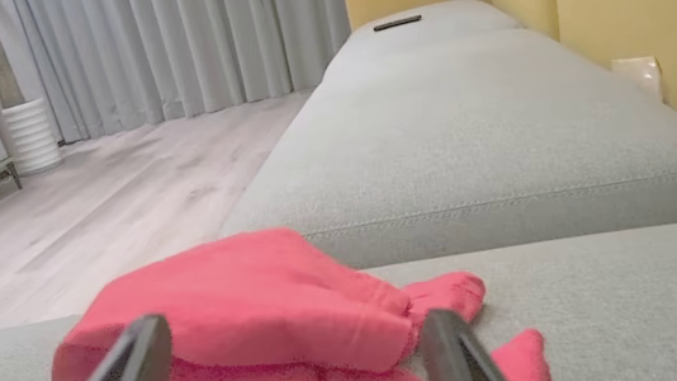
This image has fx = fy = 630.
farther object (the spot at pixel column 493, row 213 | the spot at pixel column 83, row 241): the spot at pixel column 83, row 241
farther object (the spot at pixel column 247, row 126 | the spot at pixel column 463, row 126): the spot at pixel column 247, row 126
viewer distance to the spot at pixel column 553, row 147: 679 millimetres
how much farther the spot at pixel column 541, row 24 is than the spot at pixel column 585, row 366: 1366 millimetres
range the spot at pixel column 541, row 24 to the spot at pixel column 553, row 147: 1068 millimetres
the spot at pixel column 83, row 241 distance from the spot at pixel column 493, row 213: 1642 millimetres
